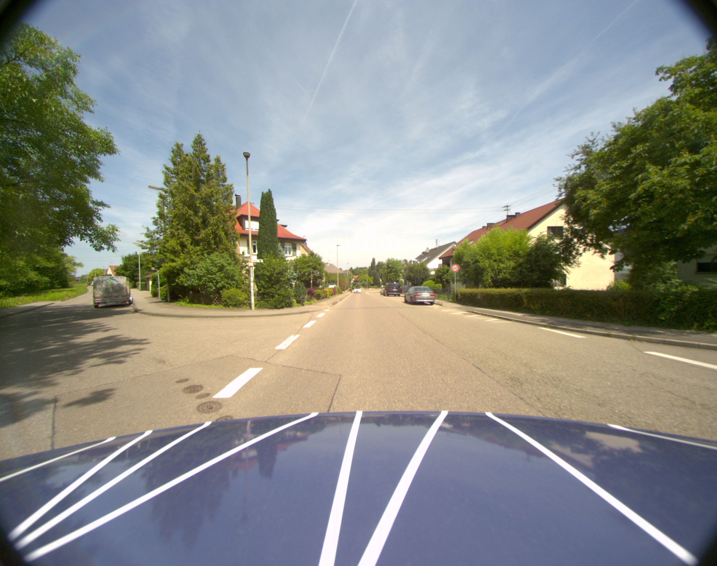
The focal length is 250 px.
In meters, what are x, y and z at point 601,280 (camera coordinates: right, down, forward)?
(26.94, -0.64, 28.07)

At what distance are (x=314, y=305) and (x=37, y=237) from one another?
13.2m

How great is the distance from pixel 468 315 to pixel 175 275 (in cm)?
1781

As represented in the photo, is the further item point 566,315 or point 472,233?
point 472,233

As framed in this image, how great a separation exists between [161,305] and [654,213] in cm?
2407

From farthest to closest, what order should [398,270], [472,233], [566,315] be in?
[398,270], [472,233], [566,315]

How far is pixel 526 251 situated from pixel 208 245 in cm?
2635

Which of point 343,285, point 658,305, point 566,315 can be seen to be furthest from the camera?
point 343,285

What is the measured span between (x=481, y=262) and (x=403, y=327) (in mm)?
17544

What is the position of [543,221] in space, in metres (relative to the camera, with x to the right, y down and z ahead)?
(20.00, -7.03, 27.48)

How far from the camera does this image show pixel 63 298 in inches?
1089

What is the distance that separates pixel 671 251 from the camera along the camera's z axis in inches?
309

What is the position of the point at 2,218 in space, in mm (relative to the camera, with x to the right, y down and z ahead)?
(-11988, -2242, 8433)

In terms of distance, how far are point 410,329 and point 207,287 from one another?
47.1 feet

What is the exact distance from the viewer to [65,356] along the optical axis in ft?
20.5

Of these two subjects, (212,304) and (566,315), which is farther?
(212,304)

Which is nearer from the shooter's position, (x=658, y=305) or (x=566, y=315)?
(x=658, y=305)

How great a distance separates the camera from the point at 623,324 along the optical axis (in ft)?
27.0

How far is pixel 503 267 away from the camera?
23.3 metres

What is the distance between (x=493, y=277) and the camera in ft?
87.4

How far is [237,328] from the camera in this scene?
10095 millimetres

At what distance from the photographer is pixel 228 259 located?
15612 millimetres

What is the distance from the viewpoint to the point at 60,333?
9290mm
